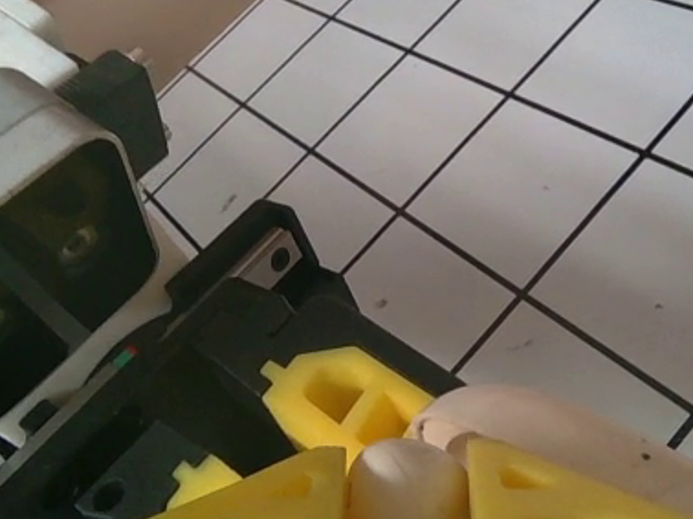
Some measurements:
Comparing pixel column 378, row 99 with the cream earbud seen at column 404, row 505, the object at greater depth is pixel column 378, row 99.
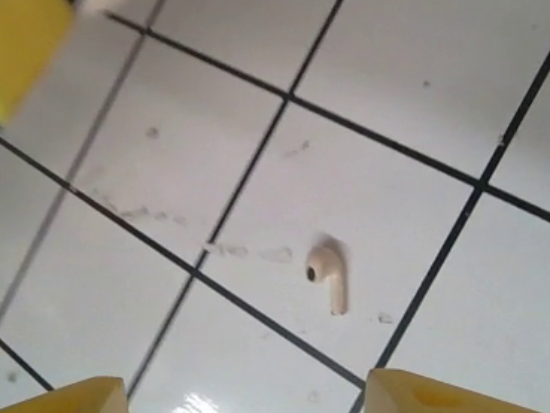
Comparing pixel column 60, row 145 with pixel column 377, row 187, the object at greater depth is pixel column 60, row 145.
